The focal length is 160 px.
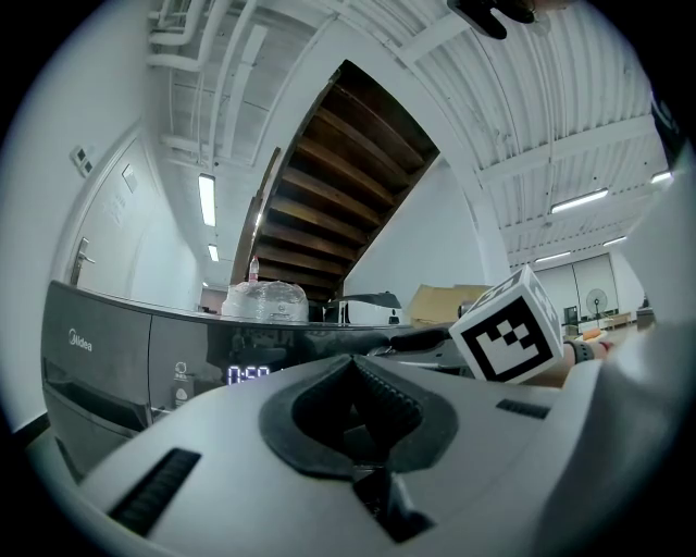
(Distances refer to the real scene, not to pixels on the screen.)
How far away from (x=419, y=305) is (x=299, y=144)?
1.389m

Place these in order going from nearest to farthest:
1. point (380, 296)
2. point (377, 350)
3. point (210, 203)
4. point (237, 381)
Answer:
point (237, 381), point (377, 350), point (380, 296), point (210, 203)

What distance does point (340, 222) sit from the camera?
1.737 m

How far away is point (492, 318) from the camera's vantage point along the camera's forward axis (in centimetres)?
8.9

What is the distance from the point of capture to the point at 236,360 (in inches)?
4.93

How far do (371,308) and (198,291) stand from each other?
460.7 cm

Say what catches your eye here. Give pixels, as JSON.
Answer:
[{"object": "display", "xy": [249, 376]}]

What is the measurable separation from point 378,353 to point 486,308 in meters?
0.160

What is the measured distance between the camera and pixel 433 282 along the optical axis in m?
1.379

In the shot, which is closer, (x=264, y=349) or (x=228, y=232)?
(x=264, y=349)

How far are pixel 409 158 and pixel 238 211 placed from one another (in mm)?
2561

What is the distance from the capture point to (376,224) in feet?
5.998

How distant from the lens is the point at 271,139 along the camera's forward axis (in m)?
1.159

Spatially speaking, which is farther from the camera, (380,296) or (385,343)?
(380,296)

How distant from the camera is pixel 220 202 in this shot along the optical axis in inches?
78.69

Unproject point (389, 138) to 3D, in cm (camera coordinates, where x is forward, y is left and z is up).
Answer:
(120.7, -36.6, 125.2)

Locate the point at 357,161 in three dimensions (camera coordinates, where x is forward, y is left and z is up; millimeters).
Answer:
(1327, -72, 1059)

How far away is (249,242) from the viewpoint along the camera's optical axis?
64.09 inches
